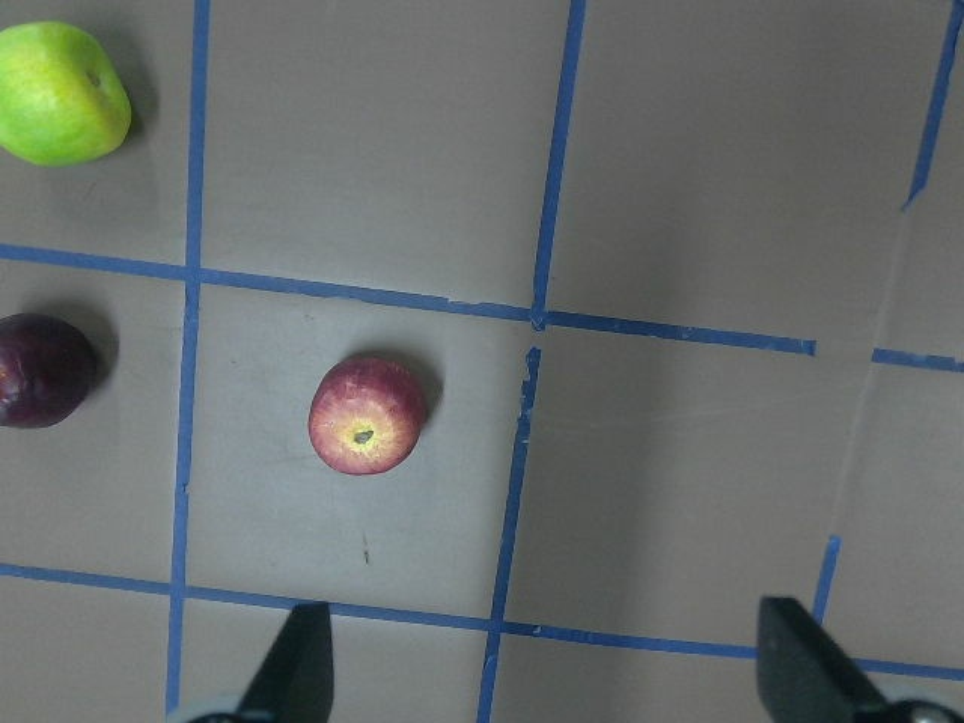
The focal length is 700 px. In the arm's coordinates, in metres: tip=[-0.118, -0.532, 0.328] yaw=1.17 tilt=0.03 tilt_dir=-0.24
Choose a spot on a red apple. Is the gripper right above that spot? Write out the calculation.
Red apple: pixel (366, 417)
Where the gripper would land: (504, 375)
Gap right in the picture ≈ -0.088 m
Gap up in the picture ≈ -0.015 m
Picture right, in the arm's axes = (cos(yaw), sin(yaw)) = (cos(1.17), sin(1.17)) = (0.390, 0.921)
Picture up, in the arm's axes = (-sin(yaw), cos(yaw)) = (-0.921, 0.390)
Move = gap right × picture right + gap up × picture up = -0.088 × (0.390, 0.921) + (-0.015) × (-0.921, 0.390) = (-0.021, -0.087) m
Goal = tip + move = (-0.118, -0.532) + (-0.021, -0.087) = (-0.139, -0.619) m
Length of the move = √((-0.021)² + (-0.087)²) = 0.089 m
Lined up (within 0.02 m)? 0.089 ≥ 0.02, so no
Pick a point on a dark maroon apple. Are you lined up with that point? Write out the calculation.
Dark maroon apple: pixel (48, 360)
Where the gripper would land: (504, 375)
Gap right in the picture ≈ -0.287 m
Gap up in the picture ≈ 0.025 m
Picture right, in the arm's axes = (cos(yaw), sin(yaw)) = (cos(1.17), sin(1.17)) = (0.390, 0.921)
Picture up, in the arm's axes = (-sin(yaw), cos(yaw)) = (-0.921, 0.390)
Move = gap right × picture right + gap up × picture up = -0.287 × (0.390, 0.921) + 0.025 × (-0.921, 0.390) = (-0.135, -0.255) m
Goal = tip + move = (-0.118, -0.532) + (-0.135, -0.255) = (-0.253, -0.787) m
Length of the move = √((-0.135)² + (-0.255)²) = 0.289 m
Lined up (within 0.02 m)? 0.289 ≥ 0.02, so no
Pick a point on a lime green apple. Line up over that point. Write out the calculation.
Lime green apple: pixel (65, 106)
Where the gripper would land: (504, 375)
Gap right in the picture ≈ -0.249 m
Gap up in the picture ≈ 0.174 m
Picture right, in the arm's axes = (cos(yaw), sin(yaw)) = (cos(1.17), sin(1.17)) = (0.390, 0.921)
Picture up, in the arm's axes = (-sin(yaw), cos(yaw)) = (-0.921, 0.390)
Move = gap right × picture right + gap up × picture up = -0.249 × (0.390, 0.921) + 0.174 × (-0.921, 0.390) = (-0.257, -0.161) m
Goal = tip + move = (-0.118, -0.532) + (-0.257, -0.161) = (-0.375, -0.693) m
Length of the move = √((-0.257)² + (-0.161)²) = 0.303 m
Already lined up (within 0.02 m)? 0.303 ≥ 0.02, so no
